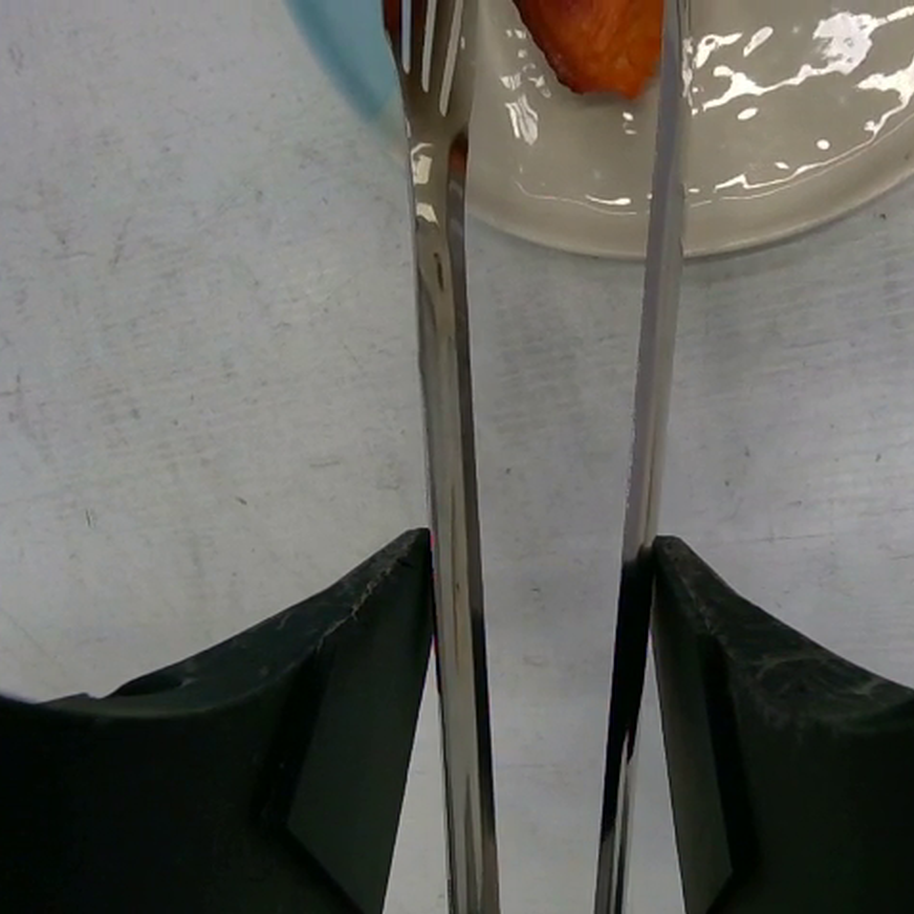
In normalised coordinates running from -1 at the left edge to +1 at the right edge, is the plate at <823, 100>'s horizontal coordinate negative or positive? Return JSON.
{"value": "positive"}
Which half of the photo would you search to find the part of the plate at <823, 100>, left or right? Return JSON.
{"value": "right"}
